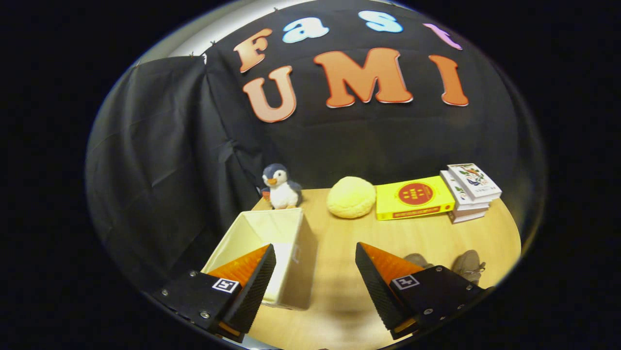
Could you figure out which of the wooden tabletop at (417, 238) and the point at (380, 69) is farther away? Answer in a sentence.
The point at (380, 69) lies farther out.

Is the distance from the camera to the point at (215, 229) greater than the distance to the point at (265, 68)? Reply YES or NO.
YES

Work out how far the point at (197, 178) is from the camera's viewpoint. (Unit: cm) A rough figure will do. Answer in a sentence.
Its depth is about 78 cm.

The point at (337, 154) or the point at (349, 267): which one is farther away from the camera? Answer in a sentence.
The point at (337, 154) lies farther out.

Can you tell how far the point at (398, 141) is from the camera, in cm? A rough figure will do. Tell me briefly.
About 61 cm from the camera.

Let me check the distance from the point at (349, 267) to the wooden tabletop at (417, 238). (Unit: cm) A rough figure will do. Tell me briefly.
Looks like 22 cm.

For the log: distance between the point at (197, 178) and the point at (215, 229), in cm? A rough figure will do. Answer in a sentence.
It comes to 40 cm.

